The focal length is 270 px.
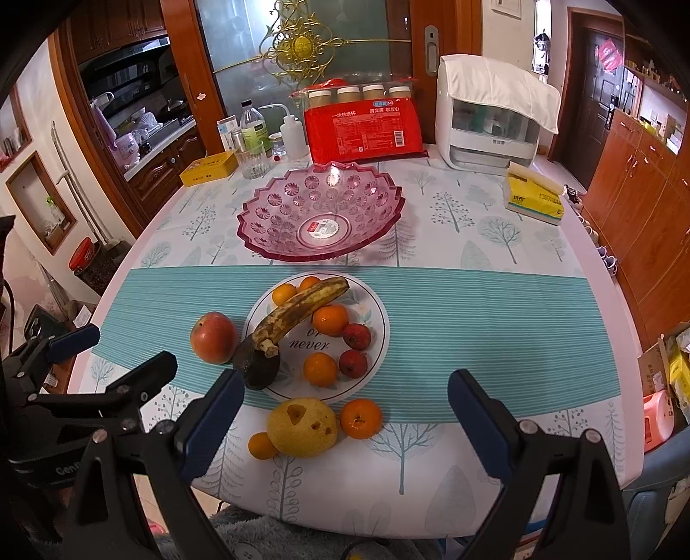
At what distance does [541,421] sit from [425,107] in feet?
2.521

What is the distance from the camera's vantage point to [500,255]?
0.393 m

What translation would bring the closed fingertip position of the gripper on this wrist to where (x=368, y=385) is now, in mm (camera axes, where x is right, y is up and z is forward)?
(25, -69, 172)

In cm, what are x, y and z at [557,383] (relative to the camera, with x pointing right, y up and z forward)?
(28.9, -11.9, 25.9)

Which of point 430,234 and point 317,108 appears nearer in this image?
point 430,234

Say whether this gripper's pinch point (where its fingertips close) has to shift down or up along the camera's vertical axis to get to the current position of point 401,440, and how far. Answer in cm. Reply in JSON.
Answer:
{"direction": "down", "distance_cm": 12.4}

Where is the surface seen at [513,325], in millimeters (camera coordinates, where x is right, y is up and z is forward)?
(239, -41, 320)

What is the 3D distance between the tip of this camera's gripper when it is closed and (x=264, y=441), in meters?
0.189

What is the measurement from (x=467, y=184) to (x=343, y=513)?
0.647 metres

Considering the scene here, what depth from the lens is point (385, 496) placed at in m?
0.222

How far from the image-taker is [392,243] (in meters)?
0.430

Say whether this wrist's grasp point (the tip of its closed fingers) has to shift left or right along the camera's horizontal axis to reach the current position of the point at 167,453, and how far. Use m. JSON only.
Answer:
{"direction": "left", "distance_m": 0.056}

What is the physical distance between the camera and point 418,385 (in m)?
0.293

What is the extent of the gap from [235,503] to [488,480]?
296 millimetres

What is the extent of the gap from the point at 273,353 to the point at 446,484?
9.30 inches

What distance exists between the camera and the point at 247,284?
0.411 m

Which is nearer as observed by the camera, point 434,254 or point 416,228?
point 434,254

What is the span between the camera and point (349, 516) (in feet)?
0.692

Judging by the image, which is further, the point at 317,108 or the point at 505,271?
the point at 317,108

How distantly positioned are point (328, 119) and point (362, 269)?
39.3 centimetres

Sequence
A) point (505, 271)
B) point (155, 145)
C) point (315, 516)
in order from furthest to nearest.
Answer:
1. point (155, 145)
2. point (505, 271)
3. point (315, 516)

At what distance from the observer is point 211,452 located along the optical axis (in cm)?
7.6

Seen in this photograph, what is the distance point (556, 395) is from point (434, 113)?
2.409 feet

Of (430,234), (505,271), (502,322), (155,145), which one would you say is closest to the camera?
(502,322)

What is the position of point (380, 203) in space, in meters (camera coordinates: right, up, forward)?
(0.059, 0.162, 0.434)

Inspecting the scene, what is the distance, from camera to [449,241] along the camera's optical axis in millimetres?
422

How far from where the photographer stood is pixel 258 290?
400mm
